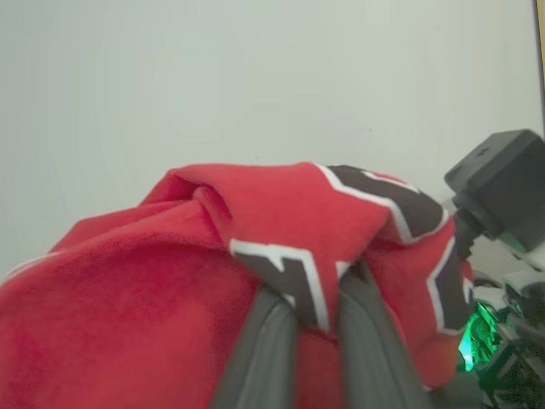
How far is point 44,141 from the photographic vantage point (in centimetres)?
50.6

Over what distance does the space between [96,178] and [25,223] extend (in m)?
0.101

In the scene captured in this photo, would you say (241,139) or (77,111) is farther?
(241,139)

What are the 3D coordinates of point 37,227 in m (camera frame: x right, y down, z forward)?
(-0.301, 0.030, 0.505)

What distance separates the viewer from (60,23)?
0.506 m

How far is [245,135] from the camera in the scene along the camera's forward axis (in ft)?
2.151

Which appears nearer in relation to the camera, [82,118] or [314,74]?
[82,118]

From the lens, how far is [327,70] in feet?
2.330

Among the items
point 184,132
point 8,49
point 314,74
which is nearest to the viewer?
point 8,49

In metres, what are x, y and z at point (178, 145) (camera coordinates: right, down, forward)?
(-0.144, -0.093, 0.596)

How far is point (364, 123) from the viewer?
76.3cm

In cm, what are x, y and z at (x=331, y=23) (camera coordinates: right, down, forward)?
(11.7, -35.6, 69.4)

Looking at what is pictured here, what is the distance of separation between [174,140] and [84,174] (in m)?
0.136

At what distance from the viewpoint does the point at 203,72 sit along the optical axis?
609 millimetres

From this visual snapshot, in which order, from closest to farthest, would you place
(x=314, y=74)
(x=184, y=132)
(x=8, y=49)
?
(x=8, y=49)
(x=184, y=132)
(x=314, y=74)

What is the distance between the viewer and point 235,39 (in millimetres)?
630

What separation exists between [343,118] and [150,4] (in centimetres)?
39.9

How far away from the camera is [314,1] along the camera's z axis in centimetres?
67.4

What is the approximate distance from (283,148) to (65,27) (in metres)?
0.375

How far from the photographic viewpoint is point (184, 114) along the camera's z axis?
1.963 ft

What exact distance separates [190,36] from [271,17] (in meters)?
0.159

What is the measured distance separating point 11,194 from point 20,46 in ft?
0.613
